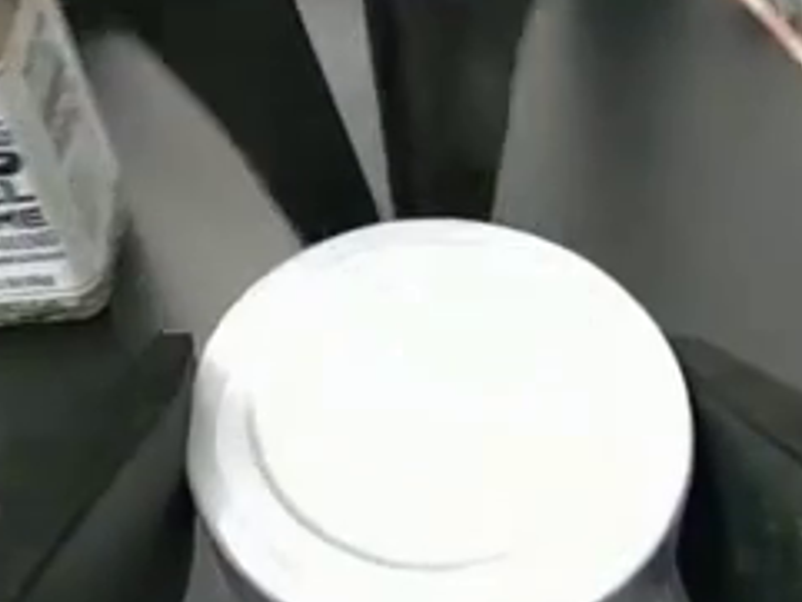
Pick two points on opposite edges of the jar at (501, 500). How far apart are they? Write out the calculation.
Actual size: about 3.8 cm
Opposite edges: (194, 500), (683, 500)
Apparent size = 683 - 194 = 489 px
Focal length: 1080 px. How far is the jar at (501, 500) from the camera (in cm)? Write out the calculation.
Depth = focal length * actual size / apparent size = 1080 * 3.8 / 489 = 8.4 cm
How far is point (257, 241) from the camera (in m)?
0.257
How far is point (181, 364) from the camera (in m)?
0.098
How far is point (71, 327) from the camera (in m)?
0.245
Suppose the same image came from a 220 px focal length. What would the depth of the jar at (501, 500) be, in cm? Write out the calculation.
Depth = focal length * actual size / apparent size = 220 * 3.8 / 489 = 1.7 cm
